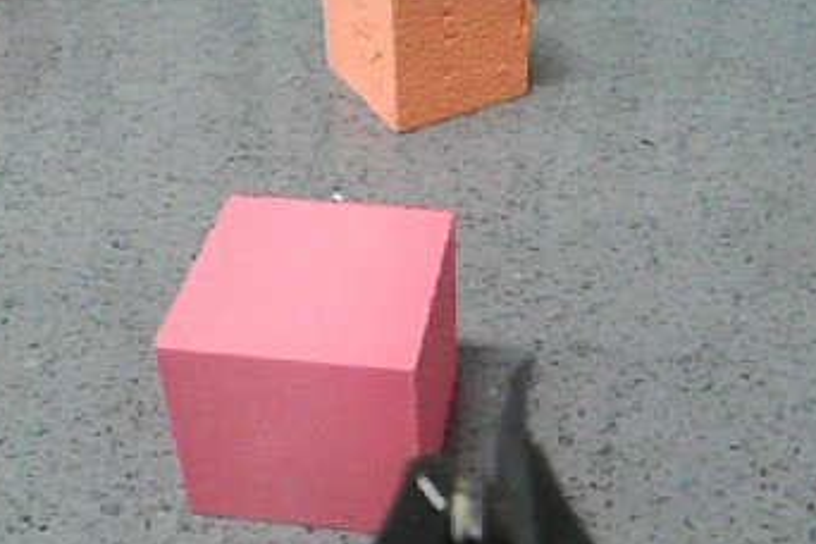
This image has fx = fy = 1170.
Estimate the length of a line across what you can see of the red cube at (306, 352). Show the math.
Real size: about 8.2 cm
Endpoints: (293, 522), (318, 203)
Apparent size = sqrt((318 - 293)^2 + (522 - 203)^2) = 320 px
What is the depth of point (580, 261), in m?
0.387
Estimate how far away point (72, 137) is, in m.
0.451
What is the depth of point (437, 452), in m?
0.312
